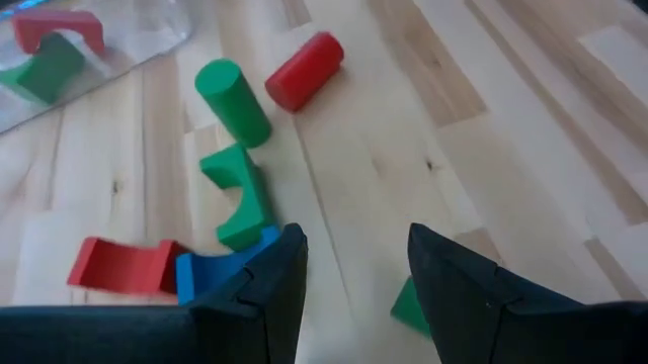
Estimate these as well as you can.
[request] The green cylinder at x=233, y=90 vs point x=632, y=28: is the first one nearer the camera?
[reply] Yes.
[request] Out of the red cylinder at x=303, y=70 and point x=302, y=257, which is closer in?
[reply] I'd say point x=302, y=257.
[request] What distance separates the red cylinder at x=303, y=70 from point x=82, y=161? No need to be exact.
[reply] approx 198 mm
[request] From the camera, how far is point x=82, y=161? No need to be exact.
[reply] Estimated at 268 mm.
